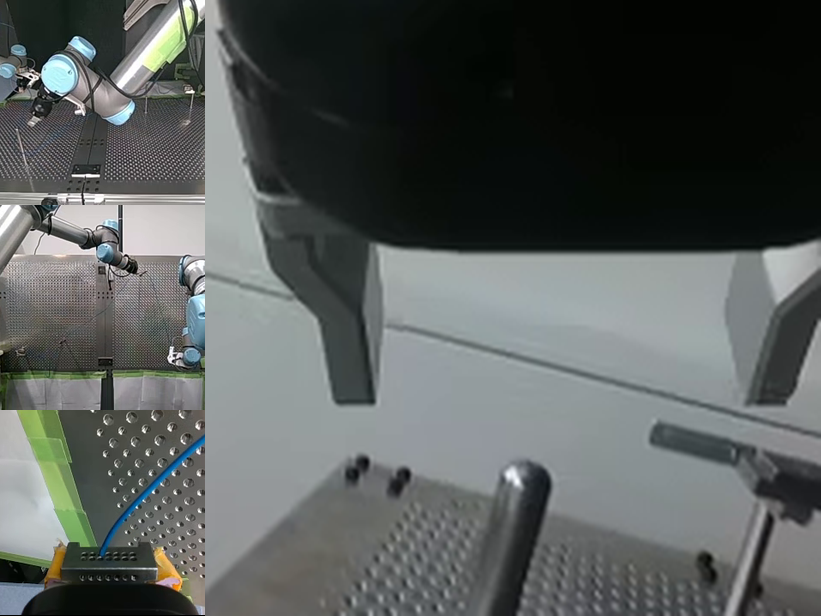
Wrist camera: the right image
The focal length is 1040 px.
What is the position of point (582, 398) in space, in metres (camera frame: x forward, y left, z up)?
(1.162, -0.078, -0.102)

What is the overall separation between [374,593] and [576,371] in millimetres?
665

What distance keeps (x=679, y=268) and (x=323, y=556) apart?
35.36 inches

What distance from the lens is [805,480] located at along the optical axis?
49.3cm

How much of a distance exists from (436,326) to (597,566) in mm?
598

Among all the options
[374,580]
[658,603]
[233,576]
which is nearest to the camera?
[233,576]

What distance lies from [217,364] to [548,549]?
677 mm

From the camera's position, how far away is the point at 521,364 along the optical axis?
45.84 inches

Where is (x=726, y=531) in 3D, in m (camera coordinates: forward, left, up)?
(1.166, -0.239, -0.251)

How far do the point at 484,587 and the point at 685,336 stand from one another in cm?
116.9

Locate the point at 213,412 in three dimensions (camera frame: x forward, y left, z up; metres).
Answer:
(1.214, 0.353, -0.123)

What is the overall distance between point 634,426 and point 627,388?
0.043 metres

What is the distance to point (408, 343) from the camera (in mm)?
1175

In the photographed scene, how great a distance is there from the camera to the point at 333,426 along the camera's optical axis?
1201mm

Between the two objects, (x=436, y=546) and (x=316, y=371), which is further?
(x=316, y=371)

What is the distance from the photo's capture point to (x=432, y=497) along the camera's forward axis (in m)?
0.687

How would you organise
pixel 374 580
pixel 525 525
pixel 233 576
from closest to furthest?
pixel 525 525 < pixel 233 576 < pixel 374 580

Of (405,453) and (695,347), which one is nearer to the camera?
(405,453)

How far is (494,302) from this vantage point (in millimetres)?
1394

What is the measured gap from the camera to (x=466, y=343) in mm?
1172

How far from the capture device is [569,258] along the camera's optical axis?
137.7 cm

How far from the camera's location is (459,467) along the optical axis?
119.1cm
